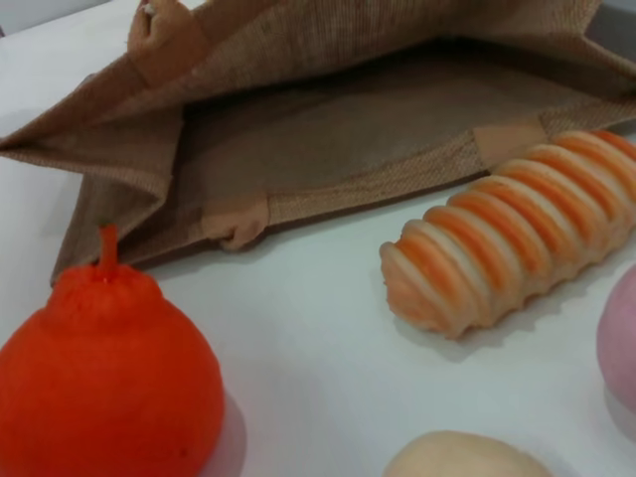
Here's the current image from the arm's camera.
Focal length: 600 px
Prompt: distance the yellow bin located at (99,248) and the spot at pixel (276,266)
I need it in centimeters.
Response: not in view

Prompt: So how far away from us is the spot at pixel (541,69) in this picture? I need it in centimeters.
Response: 40.0cm

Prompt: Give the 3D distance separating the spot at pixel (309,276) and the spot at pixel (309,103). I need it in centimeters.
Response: 16.6cm

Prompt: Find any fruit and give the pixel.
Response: (104,378)

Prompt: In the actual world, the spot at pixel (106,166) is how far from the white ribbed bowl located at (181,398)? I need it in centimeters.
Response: no white ribbed bowl in view

